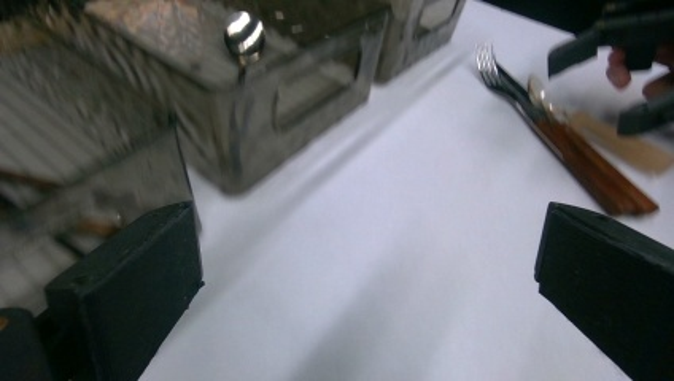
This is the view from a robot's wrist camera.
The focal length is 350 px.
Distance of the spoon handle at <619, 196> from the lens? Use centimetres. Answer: About 23.8 centimetres from the camera.
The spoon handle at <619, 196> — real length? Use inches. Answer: Maybe 3.9 inches.
